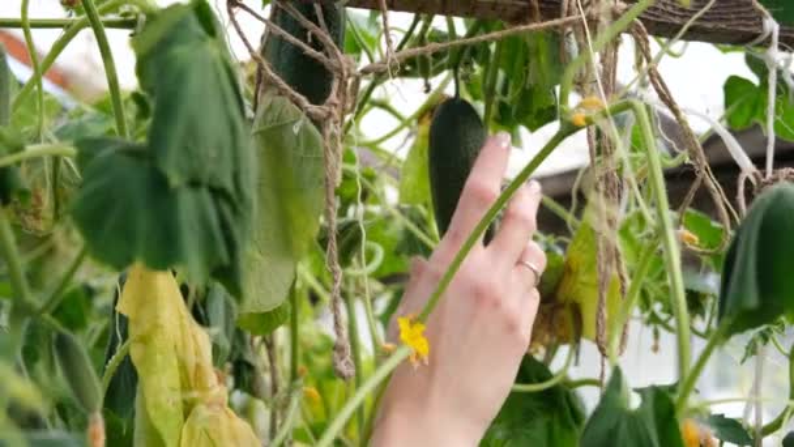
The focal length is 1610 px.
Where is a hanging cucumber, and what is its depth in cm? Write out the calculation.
Position in the image: (453, 156)
Edges: (443, 233), (459, 97)
Apparent span = sqrt((459 - 443)**2 + (233 - 97)**2) = 137 px
Physical span ~ 9.7 cm
Distance = focal length * physical span / apparent span = 1610 * 9.7 / 137 = 114.0 cm
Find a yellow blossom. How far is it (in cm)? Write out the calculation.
Position in the image: (414, 339)
Edges: (405, 316), (425, 364)
Apparent span = sqrt((425 - 405)**2 + (364 - 316)**2) = 52 px
Physical span ~ 2.9 cm
Distance = focal length * physical span / apparent span = 1610 * 2.9 / 52 = 89.8 cm
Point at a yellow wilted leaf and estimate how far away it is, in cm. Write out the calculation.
Position in the image: (585, 279)
Edges: (588, 205), (590, 339)
Apparent span = sqrt((590 - 588)**2 + (339 - 205)**2) = 134 px
Physical span ~ 10.4 cm
Distance = focal length * physical span / apparent span = 1610 * 10.4 / 134 = 125.0 cm
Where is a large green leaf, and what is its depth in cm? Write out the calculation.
Position in the image: (284, 201)
Edges: (270, 309), (294, 105)
Apparent span = sqrt((294 - 270)**2 + (309 - 105)**2) = 205 px
Physical span ~ 12.5 cm
Distance = focal length * physical span / apparent span = 1610 * 12.5 / 205 = 98.2 cm
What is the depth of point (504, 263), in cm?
104.7
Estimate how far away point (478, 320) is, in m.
1.023
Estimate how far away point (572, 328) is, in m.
1.265
